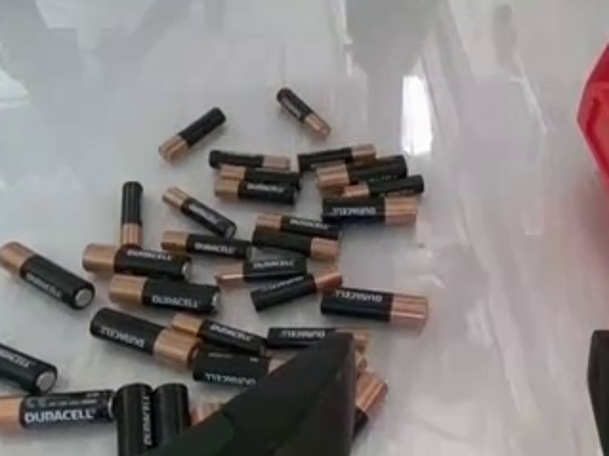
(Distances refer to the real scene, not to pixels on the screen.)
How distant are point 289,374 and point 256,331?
205 millimetres

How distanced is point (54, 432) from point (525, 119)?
0.297 meters

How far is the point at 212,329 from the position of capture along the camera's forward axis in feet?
0.925

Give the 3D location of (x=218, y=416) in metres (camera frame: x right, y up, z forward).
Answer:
(-0.010, -0.023, 0.075)

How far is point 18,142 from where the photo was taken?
0.387 m

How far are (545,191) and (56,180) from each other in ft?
0.877

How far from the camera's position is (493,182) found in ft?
1.102

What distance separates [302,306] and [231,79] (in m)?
0.182

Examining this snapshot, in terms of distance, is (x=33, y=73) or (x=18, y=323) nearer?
(x=18, y=323)

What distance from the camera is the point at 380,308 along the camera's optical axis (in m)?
0.277

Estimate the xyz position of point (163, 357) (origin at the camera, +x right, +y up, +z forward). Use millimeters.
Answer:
(-59, -56, 276)

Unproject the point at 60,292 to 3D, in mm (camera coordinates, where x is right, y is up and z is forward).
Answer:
(-108, -30, 301)

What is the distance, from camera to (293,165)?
1.170 ft

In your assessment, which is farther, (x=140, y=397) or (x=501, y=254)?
(x=501, y=254)

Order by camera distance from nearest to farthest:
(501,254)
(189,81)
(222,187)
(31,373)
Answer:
(31,373)
(501,254)
(222,187)
(189,81)

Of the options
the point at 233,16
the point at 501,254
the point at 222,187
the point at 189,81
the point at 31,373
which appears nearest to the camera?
the point at 31,373

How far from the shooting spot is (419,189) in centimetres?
33.0

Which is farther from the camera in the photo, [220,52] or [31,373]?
[220,52]

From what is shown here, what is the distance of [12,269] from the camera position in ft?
1.029

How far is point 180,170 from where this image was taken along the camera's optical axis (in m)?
0.361

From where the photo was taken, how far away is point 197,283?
12.17 inches

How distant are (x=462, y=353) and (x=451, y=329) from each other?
0.045 feet

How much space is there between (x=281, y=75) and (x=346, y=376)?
0.340m
